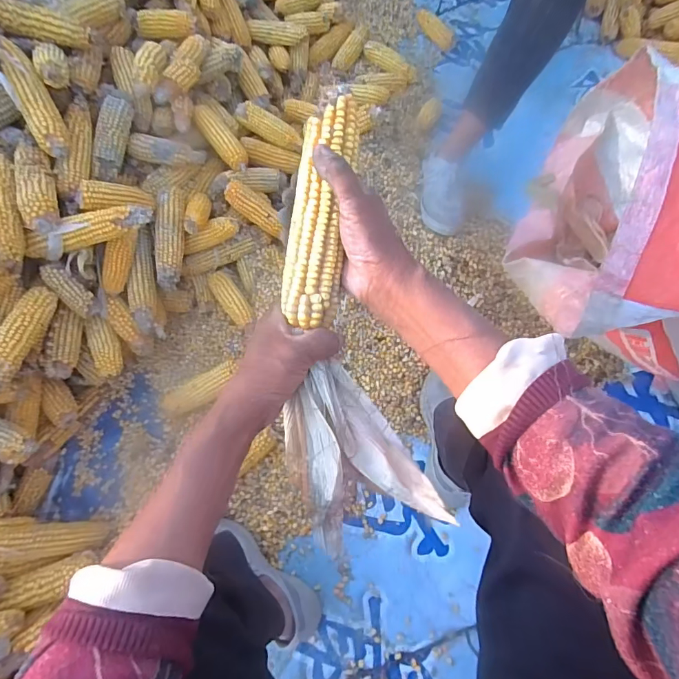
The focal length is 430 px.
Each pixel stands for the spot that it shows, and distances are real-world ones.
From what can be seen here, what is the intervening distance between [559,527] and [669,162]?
1.216ft

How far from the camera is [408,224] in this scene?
83.4 centimetres

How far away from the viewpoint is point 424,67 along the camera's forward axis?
3.448 ft

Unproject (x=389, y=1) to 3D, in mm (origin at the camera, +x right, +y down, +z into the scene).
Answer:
(125, -846, 1085)

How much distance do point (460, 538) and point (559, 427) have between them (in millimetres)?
512

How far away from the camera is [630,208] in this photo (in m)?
0.44

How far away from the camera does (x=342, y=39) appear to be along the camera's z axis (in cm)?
102.5

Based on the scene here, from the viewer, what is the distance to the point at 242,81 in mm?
888

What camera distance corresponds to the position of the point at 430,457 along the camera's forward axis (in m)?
0.75

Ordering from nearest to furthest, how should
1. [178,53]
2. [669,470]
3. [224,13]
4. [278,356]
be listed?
1. [669,470]
2. [278,356]
3. [178,53]
4. [224,13]

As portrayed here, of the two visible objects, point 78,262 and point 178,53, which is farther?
point 178,53

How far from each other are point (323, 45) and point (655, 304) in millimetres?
940

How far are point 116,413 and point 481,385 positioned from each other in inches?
29.77

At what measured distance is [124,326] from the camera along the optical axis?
76.5 centimetres

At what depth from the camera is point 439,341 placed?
0.32 m

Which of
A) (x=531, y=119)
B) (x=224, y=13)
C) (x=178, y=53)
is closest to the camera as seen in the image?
(x=178, y=53)

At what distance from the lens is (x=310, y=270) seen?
340mm

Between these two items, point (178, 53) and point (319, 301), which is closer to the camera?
point (319, 301)

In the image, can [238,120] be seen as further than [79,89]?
Yes

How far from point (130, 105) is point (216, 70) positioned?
0.663 feet

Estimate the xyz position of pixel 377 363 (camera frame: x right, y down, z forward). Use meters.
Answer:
(0.070, 0.045, 0.805)

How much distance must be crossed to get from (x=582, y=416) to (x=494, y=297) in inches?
21.48

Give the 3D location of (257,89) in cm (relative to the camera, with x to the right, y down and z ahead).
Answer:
(-16.7, -51.1, 88.9)
